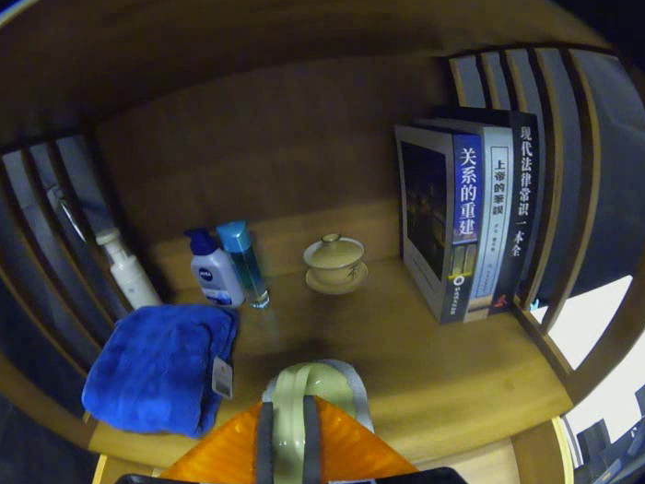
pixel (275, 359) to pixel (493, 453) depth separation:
6 in.
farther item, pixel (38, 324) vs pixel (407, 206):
Pixel (407, 206).
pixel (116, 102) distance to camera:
12 in.
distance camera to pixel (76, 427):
7 in.
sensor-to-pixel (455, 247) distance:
12 in.
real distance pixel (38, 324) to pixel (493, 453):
19 in.
